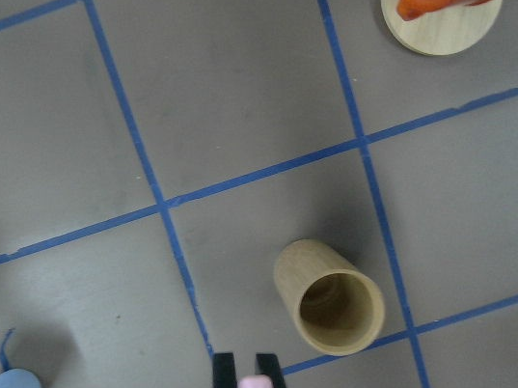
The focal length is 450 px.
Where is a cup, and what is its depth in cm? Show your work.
Position in the image: (335, 304)
Edges: (276, 261), (374, 338)
Apparent size = sqrt((374 - 276)**2 + (338 - 261)**2) = 125 px
Actual size ~ 13.1 cm
Distance from the camera = focal length * actual size / apparent size = 450 * 13.1 / 125 = 47.2 cm
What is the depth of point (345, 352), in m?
0.404
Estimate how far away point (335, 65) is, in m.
0.487
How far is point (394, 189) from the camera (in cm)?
51.2
